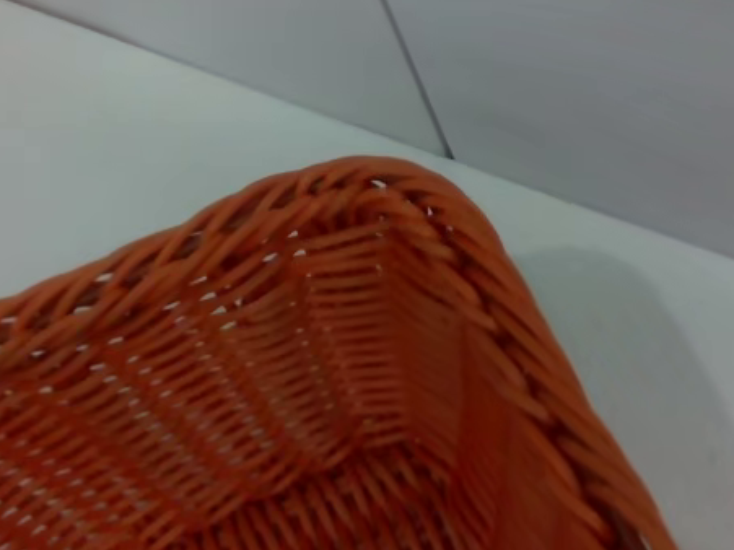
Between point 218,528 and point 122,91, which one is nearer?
point 218,528

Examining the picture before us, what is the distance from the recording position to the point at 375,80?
0.327 meters

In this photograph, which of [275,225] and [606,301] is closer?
[275,225]

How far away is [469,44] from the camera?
0.273 m

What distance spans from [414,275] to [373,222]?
0.053ft

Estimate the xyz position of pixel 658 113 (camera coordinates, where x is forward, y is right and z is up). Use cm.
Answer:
(24.8, 7.4, 4.1)

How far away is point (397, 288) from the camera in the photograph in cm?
24.3

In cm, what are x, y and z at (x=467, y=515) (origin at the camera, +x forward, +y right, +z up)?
(26.1, 2.7, -6.4)

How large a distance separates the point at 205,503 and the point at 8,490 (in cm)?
5.4

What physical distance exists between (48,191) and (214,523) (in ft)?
0.576

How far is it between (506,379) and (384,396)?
3.31 inches

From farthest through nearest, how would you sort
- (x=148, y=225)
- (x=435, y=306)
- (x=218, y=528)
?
(x=148, y=225) > (x=218, y=528) > (x=435, y=306)

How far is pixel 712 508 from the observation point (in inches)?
9.99

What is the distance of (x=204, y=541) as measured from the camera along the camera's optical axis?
11.37 inches

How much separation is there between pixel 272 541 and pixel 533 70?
15.0cm

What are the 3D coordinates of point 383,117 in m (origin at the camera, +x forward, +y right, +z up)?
(0.348, 0.006, 0.056)

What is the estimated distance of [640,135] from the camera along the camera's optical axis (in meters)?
0.261

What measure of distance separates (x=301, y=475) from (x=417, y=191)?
0.106m

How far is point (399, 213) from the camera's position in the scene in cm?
22.5

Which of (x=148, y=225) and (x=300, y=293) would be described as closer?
(x=300, y=293)

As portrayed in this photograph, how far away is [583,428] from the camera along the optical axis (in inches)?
7.21

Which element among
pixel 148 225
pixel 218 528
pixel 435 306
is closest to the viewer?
pixel 435 306

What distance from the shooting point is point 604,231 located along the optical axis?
0.308 metres
